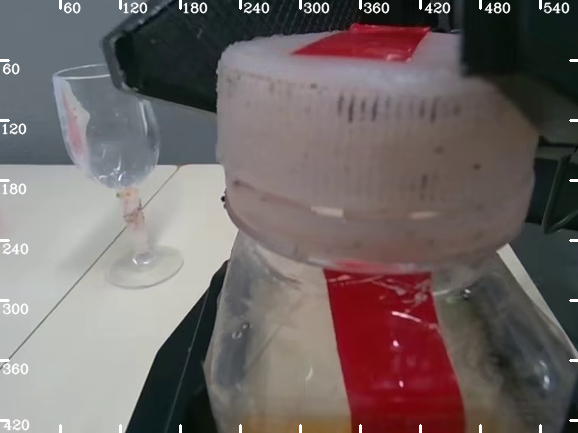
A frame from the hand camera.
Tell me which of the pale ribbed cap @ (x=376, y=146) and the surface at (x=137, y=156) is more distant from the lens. The surface at (x=137, y=156)
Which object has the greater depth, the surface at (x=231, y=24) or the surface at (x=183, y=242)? The surface at (x=183, y=242)
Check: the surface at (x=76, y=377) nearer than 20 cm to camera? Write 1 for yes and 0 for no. 0
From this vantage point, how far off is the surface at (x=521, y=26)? 5.8 cm
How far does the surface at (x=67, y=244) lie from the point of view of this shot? 47.1 cm
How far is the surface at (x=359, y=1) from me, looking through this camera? 10.3 cm
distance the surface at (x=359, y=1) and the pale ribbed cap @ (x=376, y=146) 6.0 cm
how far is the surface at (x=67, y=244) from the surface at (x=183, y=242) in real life 12.5 cm
